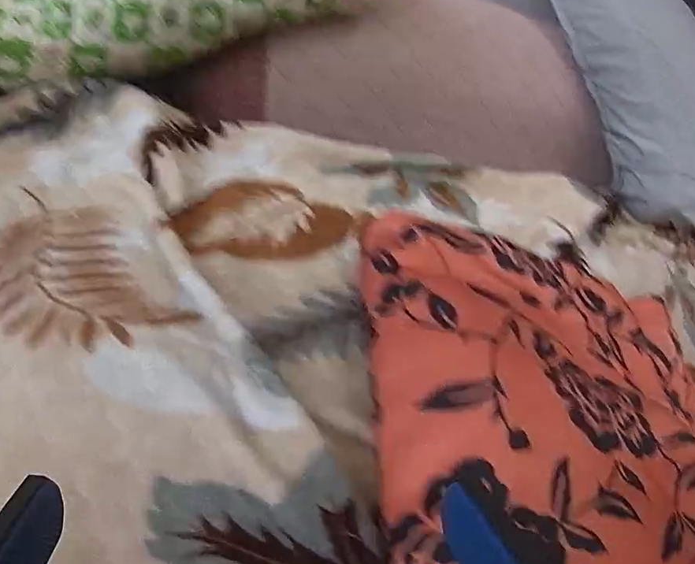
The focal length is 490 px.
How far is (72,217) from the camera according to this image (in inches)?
12.65

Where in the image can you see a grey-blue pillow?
(637, 64)

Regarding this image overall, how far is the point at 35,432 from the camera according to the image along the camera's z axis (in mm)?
186

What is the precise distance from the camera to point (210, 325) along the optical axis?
10.46 inches

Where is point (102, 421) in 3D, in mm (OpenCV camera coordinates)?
(-116, 65, 202)

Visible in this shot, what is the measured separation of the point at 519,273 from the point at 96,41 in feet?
1.35

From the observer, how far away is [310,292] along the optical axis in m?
0.31

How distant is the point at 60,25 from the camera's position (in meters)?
0.35

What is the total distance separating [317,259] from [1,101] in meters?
0.36

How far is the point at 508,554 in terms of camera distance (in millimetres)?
80

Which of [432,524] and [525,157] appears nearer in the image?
[432,524]

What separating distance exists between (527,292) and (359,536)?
0.599ft

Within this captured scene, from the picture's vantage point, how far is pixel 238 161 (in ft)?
1.42

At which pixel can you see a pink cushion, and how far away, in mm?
(417, 79), 527 mm

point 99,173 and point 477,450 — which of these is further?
point 99,173

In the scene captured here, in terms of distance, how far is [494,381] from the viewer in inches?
8.04

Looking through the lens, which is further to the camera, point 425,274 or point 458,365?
point 425,274

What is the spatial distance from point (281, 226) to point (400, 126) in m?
0.26

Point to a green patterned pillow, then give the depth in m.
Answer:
[133,1], 0.370 m

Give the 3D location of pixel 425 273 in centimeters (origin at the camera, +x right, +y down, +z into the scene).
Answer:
(4.5, -0.5, 27.2)
